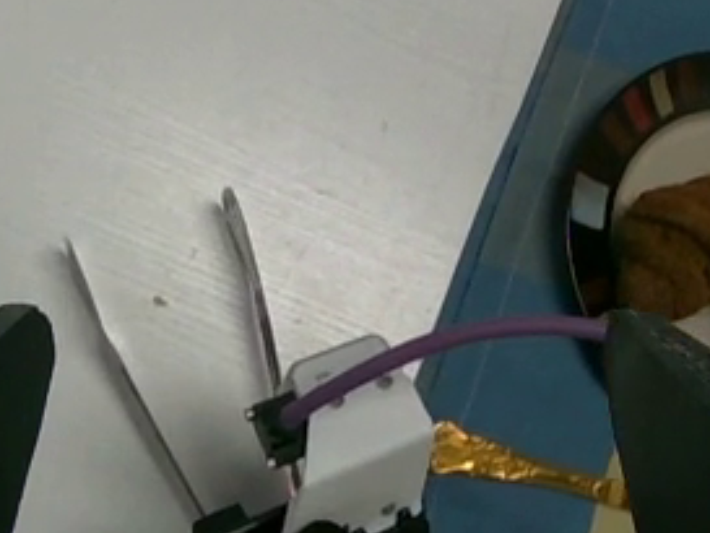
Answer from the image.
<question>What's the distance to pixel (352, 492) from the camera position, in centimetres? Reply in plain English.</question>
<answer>Relative to the camera, pixel (352, 492) sits at a depth of 36.4 cm.</answer>
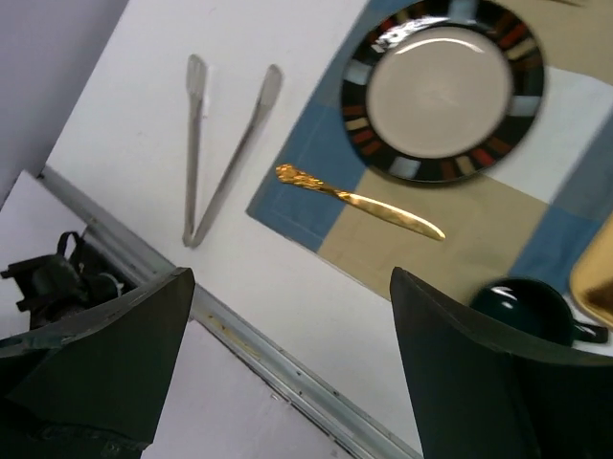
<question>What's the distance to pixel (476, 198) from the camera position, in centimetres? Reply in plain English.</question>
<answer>Relative to the camera, pixel (476, 198) sits at a depth of 42.1 cm.</answer>
